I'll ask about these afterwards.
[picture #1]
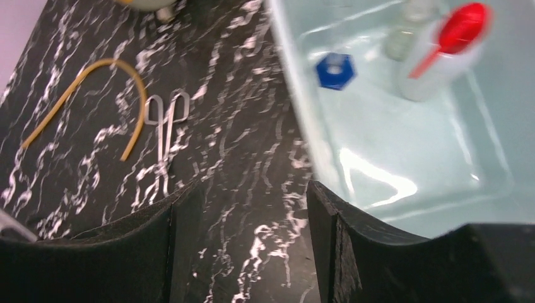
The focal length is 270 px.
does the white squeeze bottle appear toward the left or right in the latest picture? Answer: Right
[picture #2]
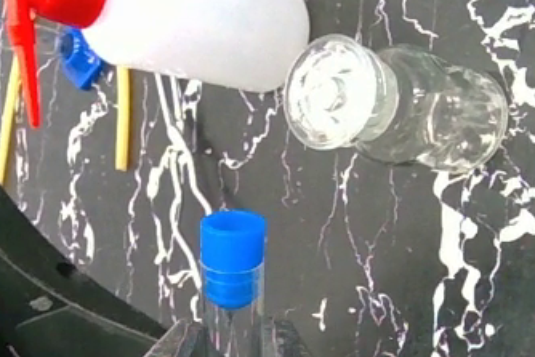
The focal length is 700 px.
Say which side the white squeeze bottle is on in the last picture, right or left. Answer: Left
